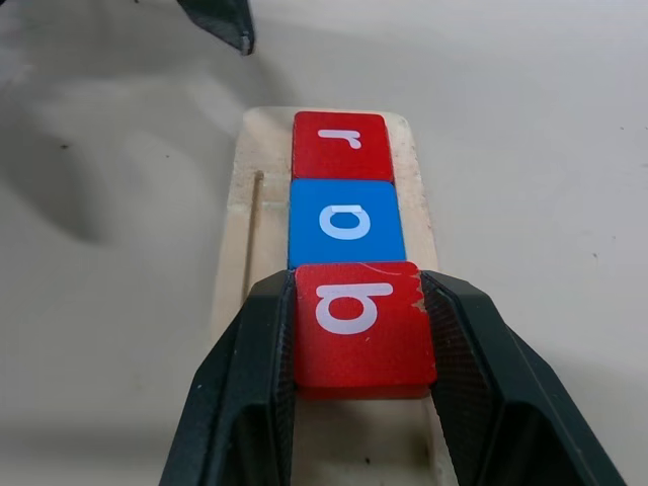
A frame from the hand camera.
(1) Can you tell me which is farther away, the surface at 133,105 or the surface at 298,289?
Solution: the surface at 133,105
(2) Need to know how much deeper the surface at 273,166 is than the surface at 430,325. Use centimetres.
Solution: 4.1cm
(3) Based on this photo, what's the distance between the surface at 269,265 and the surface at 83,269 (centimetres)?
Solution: 5.1cm
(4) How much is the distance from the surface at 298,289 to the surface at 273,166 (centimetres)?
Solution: 5.1cm
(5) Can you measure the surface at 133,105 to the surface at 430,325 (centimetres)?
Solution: 13.1cm
